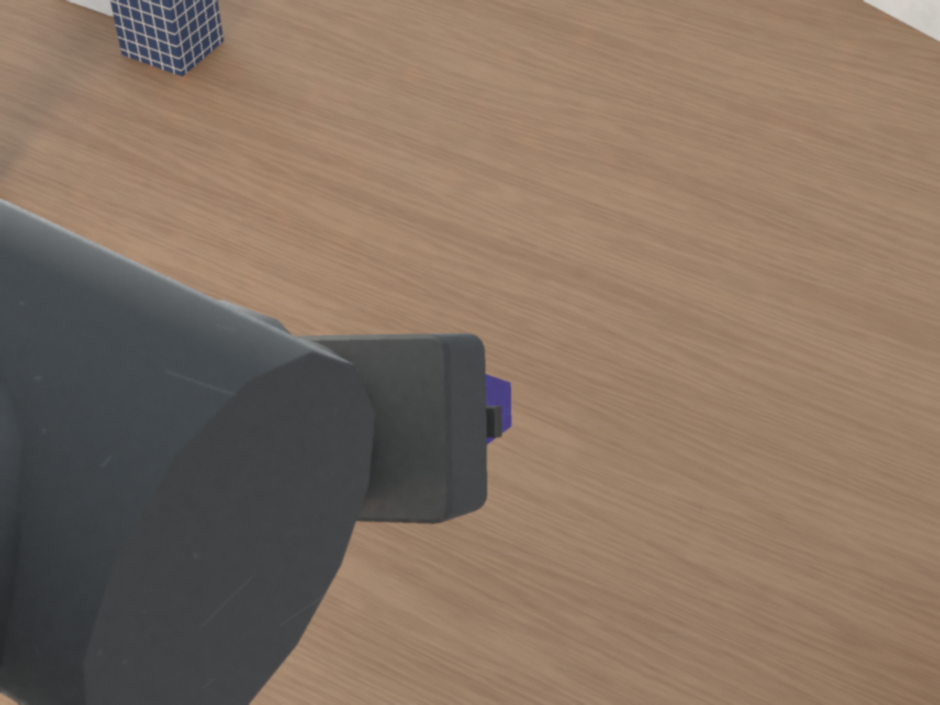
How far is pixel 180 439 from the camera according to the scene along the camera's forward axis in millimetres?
286

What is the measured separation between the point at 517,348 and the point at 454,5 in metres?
0.832

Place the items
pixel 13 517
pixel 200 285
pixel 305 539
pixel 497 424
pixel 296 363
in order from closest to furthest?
pixel 13 517
pixel 296 363
pixel 305 539
pixel 497 424
pixel 200 285

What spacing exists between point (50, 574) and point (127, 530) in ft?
0.063

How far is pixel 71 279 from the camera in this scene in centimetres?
32.0

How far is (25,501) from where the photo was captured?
288 millimetres

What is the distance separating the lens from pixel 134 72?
2.454m

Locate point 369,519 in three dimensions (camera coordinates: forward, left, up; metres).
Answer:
(0.450, 0.031, -0.051)

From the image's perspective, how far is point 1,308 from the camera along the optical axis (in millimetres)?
311

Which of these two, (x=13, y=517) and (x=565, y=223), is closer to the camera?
(x=13, y=517)

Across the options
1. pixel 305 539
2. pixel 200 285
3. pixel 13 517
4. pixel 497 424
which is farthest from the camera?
pixel 200 285

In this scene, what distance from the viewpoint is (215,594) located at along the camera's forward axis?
1.049 feet

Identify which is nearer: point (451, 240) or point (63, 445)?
point (63, 445)

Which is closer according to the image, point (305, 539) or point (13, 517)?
point (13, 517)

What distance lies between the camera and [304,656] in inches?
66.14

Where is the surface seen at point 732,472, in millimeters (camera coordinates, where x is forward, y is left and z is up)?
(1859, -329, -151)

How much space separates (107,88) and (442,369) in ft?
6.936

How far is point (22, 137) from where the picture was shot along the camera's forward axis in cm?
233.7

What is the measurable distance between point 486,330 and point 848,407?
1.616 ft

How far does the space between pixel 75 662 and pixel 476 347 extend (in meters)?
0.203

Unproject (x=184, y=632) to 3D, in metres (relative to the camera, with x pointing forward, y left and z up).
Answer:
(0.314, 0.061, -0.060)

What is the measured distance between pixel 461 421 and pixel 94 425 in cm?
17.3

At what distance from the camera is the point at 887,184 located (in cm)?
224.1
